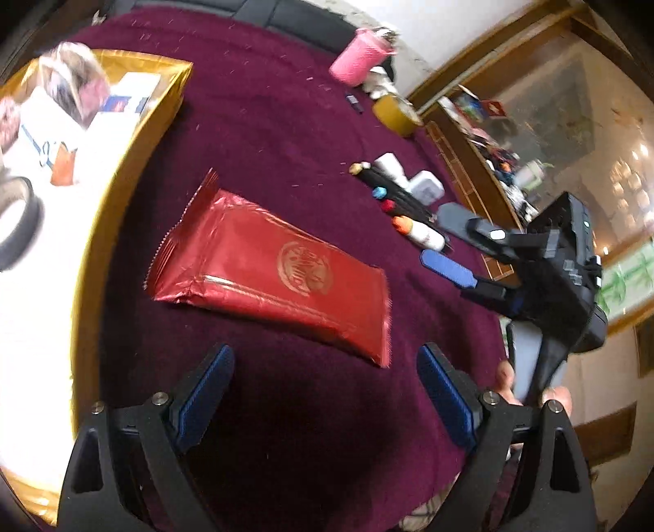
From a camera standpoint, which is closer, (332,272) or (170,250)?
(170,250)

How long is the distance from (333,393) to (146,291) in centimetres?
13.5

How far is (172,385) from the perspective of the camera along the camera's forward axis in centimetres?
10.4

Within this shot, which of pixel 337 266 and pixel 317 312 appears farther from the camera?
pixel 337 266

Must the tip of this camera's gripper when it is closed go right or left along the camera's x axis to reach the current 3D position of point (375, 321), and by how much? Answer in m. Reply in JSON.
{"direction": "right", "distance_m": 0.037}

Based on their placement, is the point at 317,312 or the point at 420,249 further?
the point at 420,249

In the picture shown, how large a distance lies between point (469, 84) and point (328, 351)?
5.446ft

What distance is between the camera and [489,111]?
93.0cm

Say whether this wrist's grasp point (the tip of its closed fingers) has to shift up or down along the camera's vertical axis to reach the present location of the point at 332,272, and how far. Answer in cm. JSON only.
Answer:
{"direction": "up", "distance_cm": 3.6}

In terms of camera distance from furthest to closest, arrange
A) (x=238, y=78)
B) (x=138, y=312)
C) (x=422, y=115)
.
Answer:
1. (x=422, y=115)
2. (x=238, y=78)
3. (x=138, y=312)

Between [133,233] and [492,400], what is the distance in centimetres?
19.6

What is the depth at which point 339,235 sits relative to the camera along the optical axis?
22.5 cm

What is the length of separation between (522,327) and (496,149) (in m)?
1.242

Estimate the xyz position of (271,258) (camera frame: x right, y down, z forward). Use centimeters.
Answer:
(-3.1, -1.0, 14.2)

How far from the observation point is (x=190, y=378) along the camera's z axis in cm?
8.0

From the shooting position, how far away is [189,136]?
0.552 ft

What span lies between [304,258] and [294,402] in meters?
0.091

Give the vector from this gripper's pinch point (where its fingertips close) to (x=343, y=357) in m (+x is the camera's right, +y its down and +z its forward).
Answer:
(0.013, 0.025, 0.045)

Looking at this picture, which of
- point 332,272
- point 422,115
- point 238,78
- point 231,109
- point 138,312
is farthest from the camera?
point 422,115

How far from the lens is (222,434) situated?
0.108 metres

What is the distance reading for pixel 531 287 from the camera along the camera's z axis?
13.8 cm

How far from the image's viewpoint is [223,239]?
130 millimetres

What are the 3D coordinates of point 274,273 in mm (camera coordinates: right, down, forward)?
(-29, -1, 139)

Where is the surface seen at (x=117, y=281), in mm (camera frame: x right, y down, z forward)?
(-116, 4, 104)

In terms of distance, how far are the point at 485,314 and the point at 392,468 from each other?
1.053 ft

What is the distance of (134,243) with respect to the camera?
0.385 ft

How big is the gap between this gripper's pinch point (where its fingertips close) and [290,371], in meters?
0.038
